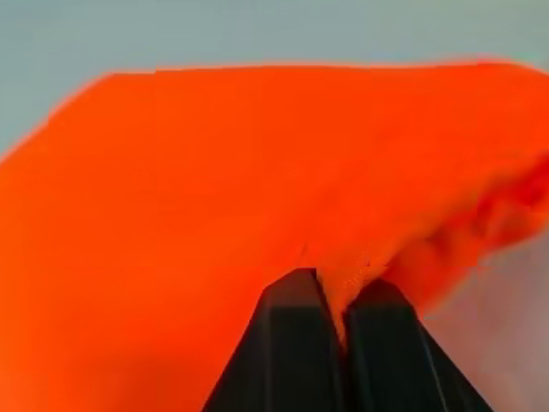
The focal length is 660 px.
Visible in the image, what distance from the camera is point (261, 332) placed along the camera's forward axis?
0.241 ft

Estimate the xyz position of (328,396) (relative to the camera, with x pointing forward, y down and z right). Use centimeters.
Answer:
(6.6, 1.9, 0.5)

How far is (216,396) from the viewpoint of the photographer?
2.70 inches

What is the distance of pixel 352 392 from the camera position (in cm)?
6.8

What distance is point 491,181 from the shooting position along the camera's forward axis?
0.11 m

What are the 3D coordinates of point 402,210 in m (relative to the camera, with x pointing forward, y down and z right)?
(0.104, 0.001, 0.020)

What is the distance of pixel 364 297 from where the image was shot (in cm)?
8.3

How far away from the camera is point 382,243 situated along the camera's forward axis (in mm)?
95

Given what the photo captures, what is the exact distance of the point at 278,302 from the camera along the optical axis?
7.8 centimetres

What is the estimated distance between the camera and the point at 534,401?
0.449ft

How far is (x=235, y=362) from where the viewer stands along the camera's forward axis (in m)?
0.07
